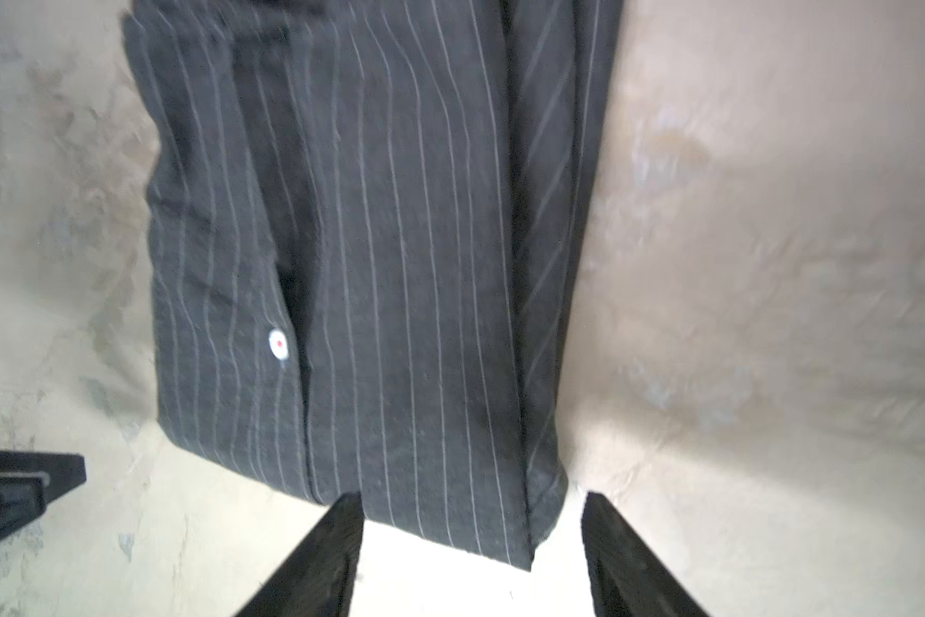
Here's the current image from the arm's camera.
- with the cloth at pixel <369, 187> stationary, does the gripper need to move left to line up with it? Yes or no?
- yes
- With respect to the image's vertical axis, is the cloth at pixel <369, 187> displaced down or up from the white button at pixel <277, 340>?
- up
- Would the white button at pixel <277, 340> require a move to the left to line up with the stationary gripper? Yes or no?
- no
